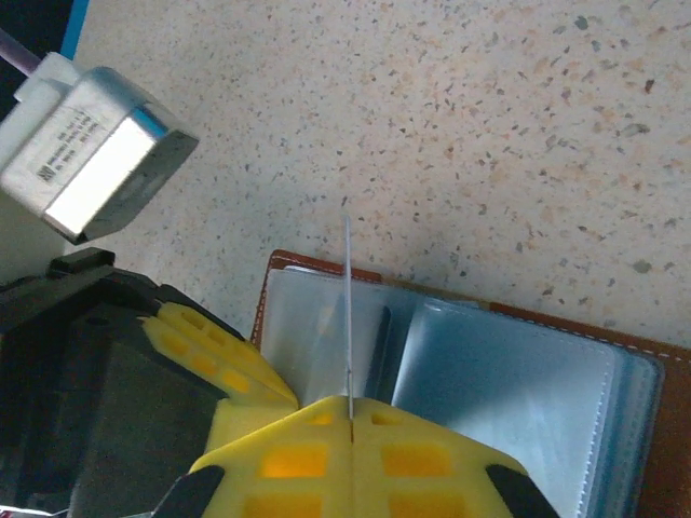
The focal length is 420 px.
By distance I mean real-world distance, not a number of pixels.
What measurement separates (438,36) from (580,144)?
70mm

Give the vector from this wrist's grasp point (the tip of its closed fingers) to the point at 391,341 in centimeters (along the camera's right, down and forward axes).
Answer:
(1.3, -0.9, 4.4)

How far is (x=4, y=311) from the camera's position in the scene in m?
0.10

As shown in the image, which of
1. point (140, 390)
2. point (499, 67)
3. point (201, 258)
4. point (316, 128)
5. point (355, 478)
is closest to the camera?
point (355, 478)

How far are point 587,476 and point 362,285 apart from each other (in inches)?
3.39

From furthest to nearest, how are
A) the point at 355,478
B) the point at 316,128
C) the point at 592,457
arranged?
1. the point at 316,128
2. the point at 592,457
3. the point at 355,478

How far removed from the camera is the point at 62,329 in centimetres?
12.0

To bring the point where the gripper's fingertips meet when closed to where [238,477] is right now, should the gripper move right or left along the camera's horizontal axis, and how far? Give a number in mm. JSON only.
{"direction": "left", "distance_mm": 17}

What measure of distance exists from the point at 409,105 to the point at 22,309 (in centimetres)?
13.8

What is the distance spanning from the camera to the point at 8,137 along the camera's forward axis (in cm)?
10.5

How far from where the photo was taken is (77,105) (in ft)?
0.34

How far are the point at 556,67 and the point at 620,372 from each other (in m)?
0.09

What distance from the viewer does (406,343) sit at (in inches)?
5.12

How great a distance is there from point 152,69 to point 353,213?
0.25 m

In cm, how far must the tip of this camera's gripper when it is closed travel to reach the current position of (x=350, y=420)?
1.5

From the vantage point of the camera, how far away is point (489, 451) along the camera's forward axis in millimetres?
67

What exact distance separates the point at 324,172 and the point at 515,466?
0.471 ft

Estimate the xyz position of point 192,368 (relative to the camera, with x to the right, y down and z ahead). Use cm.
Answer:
(-4.6, 3.2, 12.7)

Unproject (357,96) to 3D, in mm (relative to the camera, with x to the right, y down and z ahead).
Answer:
(5, -70, 177)

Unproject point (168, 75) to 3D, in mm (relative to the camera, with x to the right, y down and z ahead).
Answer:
(-127, -135, 300)

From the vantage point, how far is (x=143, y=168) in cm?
11.1

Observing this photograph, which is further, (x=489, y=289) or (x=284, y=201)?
(x=284, y=201)

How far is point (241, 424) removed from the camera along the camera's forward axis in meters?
0.13

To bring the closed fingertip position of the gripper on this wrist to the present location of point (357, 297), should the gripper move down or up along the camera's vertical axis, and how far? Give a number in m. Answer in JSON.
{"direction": "up", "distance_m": 0.023}

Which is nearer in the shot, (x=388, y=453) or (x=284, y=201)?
(x=388, y=453)

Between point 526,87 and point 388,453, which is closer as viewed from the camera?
point 388,453

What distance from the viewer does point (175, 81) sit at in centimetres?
29.2
